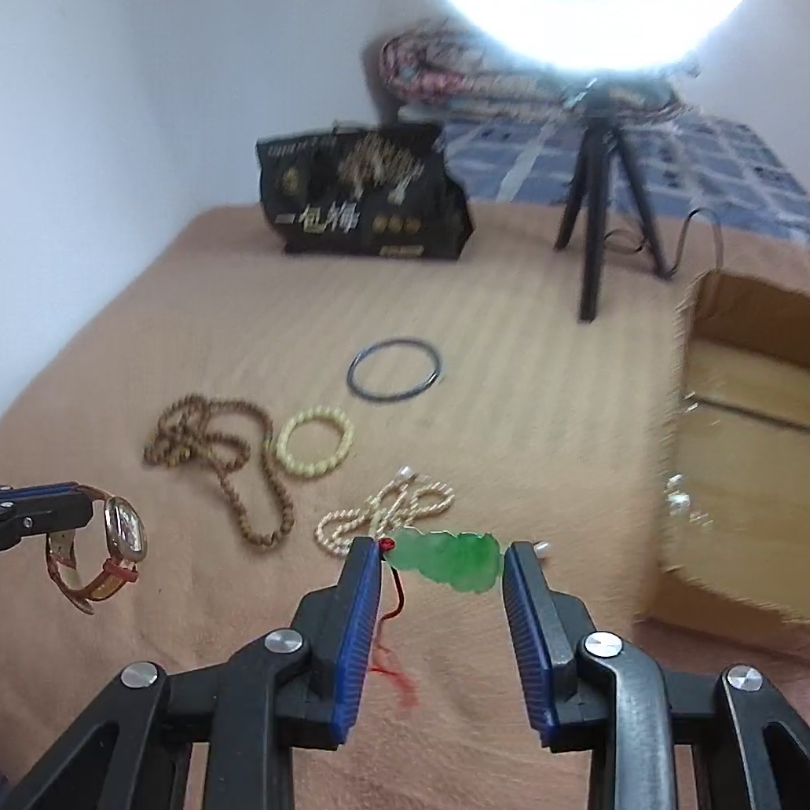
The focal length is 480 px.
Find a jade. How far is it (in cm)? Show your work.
Pixel: (463, 561)
Edges: (441, 583), (446, 532)
Span in pixels = √((446 − 441)² + (583 − 532)²) = 51 px
Physical span ≈ 1.4 cm
Distance = focal length × physical span ÷ span in pixels = 480 × 1.4 ÷ 51 = 13.2 cm
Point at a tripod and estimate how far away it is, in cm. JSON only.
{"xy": [603, 143], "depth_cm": 32.7}
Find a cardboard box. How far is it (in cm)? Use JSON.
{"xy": [804, 533], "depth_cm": 21.7}
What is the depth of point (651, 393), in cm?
31.8
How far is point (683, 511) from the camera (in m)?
0.246
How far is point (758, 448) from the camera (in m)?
0.263
